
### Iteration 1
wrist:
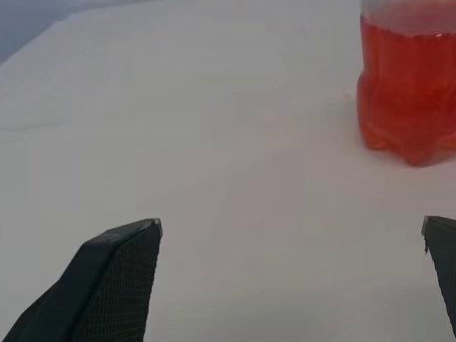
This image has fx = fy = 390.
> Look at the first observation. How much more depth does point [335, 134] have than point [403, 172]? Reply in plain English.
Looks like 3.8 centimetres.

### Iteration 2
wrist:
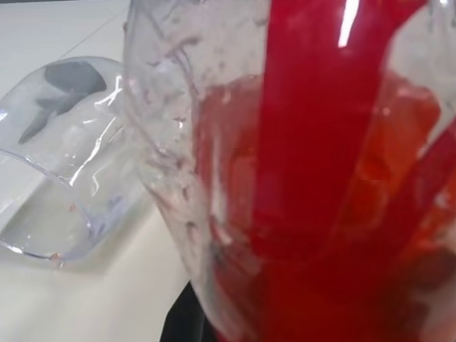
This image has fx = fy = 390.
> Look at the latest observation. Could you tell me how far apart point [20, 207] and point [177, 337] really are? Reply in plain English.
Just about 16.7 centimetres.

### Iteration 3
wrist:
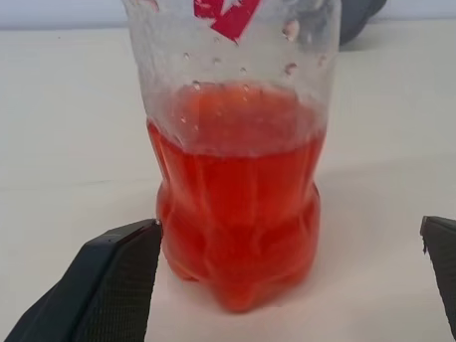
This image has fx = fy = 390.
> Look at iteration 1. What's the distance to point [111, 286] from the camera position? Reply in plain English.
It's about 7.1 centimetres away.
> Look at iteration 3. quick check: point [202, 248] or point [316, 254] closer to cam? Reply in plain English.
I'd say point [202, 248].

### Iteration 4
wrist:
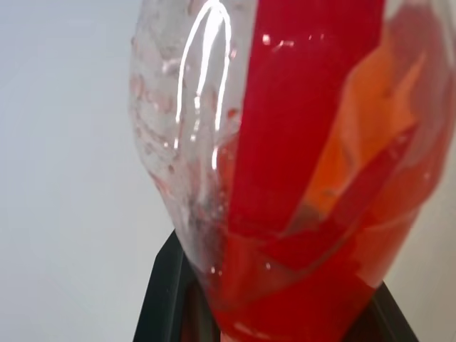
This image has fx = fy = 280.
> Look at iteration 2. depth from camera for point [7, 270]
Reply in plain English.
I'd estimate 17.2 centimetres.
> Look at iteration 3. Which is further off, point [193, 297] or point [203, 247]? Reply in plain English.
The more distant is point [193, 297].
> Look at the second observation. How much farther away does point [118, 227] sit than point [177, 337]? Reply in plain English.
11.9 centimetres, approximately.
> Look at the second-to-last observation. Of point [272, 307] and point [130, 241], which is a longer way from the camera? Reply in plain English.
Looks like point [272, 307].
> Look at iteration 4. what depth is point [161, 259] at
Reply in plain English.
It's 7.0 centimetres away.
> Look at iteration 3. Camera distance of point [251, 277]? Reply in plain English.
13.8 centimetres.
